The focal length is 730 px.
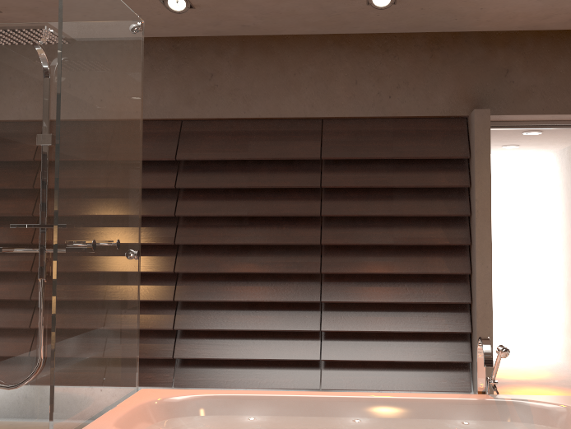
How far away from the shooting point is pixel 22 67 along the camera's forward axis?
3.48 meters

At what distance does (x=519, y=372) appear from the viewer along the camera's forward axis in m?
4.99

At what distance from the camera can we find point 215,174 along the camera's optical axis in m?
4.96

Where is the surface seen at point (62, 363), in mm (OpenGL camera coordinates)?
(-765, -512, -2569)

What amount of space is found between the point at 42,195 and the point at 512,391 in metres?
3.37

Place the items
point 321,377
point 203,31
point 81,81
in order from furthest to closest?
point 321,377
point 203,31
point 81,81

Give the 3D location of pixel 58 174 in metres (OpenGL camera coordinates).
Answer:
(-0.77, 0.14, -2.52)

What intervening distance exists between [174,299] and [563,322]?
105 inches

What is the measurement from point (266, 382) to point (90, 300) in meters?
2.27

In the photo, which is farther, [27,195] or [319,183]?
[319,183]

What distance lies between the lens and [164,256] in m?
4.99

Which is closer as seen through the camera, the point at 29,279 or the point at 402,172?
the point at 29,279

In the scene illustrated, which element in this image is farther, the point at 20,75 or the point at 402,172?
the point at 402,172

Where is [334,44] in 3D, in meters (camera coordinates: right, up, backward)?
(0.33, 1.15, -4.93)

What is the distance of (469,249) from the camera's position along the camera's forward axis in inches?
190

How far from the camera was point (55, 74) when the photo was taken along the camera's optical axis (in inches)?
136

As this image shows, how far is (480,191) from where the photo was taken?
14.9 feet

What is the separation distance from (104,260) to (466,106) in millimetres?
2820

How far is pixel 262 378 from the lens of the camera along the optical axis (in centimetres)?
487

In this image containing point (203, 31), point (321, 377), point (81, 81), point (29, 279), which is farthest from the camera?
point (321, 377)

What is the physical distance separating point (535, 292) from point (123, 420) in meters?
3.18

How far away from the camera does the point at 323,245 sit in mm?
4915

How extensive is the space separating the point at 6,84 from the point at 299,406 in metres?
2.02
